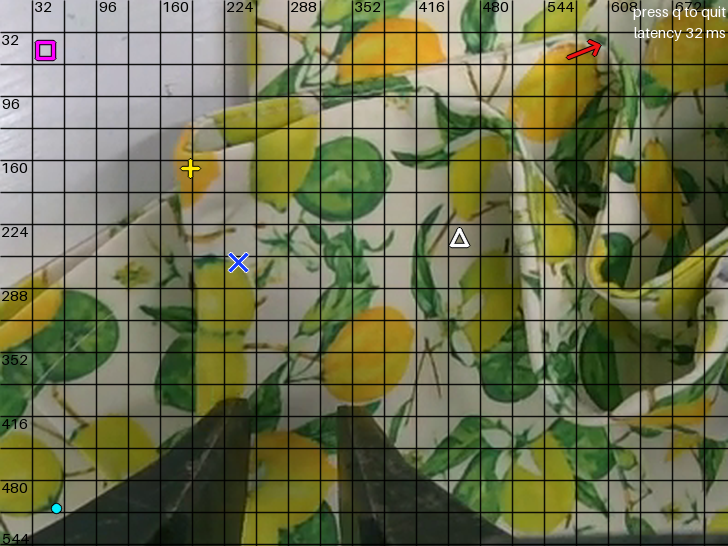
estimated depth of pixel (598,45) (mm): 155
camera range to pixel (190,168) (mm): 129
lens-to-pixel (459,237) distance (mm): 157
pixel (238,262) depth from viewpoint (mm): 138
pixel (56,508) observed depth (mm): 148
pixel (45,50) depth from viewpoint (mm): 138
